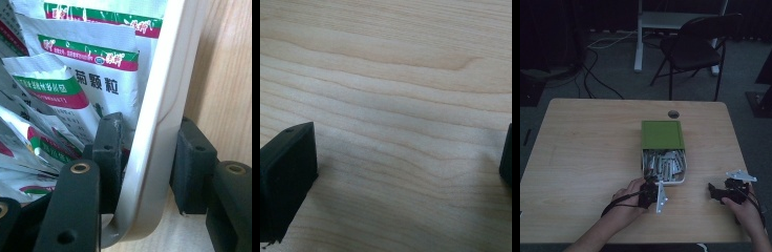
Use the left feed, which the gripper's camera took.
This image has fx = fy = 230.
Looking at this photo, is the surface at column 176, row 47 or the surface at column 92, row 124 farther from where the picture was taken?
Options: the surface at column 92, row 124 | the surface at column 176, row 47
the surface at column 92, row 124
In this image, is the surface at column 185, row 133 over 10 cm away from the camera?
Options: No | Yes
No
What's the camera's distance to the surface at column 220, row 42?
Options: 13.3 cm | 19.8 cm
13.3 cm
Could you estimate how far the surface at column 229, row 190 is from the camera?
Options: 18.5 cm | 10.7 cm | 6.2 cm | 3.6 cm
6.2 cm
